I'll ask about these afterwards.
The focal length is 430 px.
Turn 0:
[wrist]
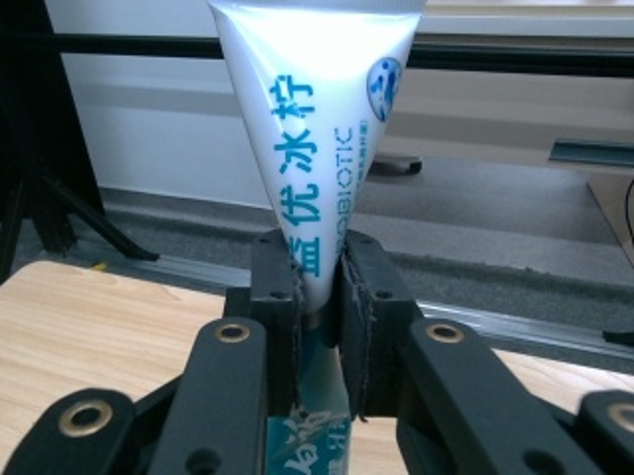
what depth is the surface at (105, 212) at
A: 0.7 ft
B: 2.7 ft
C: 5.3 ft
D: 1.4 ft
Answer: C
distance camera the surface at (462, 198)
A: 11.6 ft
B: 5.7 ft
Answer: B
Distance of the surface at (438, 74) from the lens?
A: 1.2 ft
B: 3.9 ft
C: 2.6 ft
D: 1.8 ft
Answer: B
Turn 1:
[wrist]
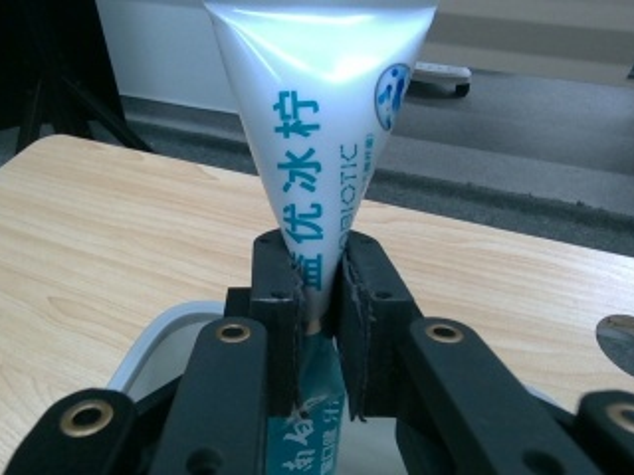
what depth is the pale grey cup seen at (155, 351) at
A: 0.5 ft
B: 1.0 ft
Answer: A
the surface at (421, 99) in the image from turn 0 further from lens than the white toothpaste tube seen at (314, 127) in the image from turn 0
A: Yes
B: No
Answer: A
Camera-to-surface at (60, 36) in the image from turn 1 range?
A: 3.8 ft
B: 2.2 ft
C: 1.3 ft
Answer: A
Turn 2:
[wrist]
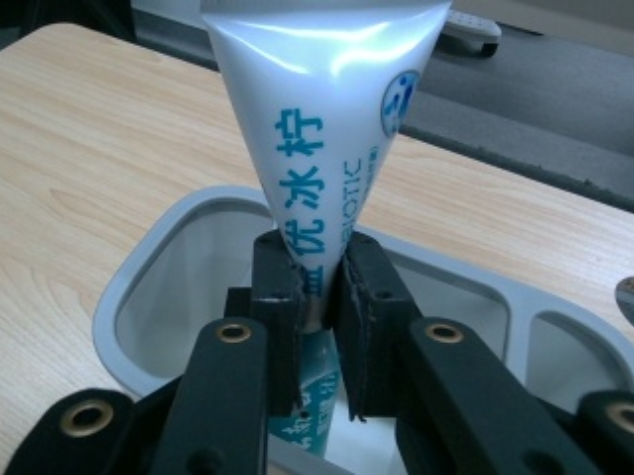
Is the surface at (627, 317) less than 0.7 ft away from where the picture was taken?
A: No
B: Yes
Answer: A
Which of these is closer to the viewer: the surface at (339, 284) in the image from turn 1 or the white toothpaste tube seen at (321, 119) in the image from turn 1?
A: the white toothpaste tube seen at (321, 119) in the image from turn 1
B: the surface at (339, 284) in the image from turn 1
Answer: A
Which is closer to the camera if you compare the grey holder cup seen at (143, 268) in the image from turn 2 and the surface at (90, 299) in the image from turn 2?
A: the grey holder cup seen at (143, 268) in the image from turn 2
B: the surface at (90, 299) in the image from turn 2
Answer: A
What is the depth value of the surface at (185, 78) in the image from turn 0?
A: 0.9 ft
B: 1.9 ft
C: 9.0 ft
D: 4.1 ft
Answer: D
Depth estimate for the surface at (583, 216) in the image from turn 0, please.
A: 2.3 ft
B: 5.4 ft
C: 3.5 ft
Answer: B
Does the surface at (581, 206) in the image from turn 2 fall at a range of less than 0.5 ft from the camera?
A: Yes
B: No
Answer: B
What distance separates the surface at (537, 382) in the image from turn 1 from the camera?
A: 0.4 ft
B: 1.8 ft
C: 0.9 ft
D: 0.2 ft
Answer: C
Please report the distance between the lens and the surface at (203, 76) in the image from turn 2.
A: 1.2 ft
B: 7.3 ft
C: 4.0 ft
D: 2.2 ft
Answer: A
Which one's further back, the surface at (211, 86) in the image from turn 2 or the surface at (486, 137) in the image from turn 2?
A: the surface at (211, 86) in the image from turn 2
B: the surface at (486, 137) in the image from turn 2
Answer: B
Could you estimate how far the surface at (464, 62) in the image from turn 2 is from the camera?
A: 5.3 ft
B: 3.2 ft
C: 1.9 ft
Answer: A
